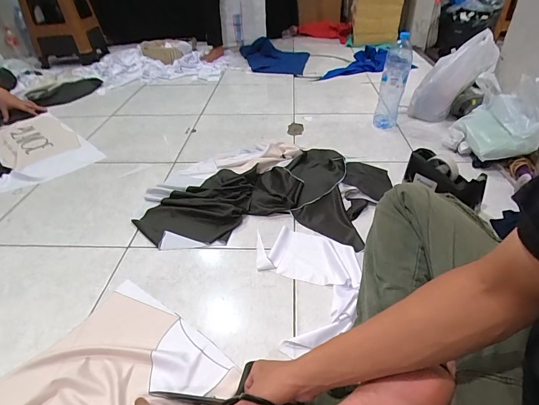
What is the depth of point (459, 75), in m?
1.175
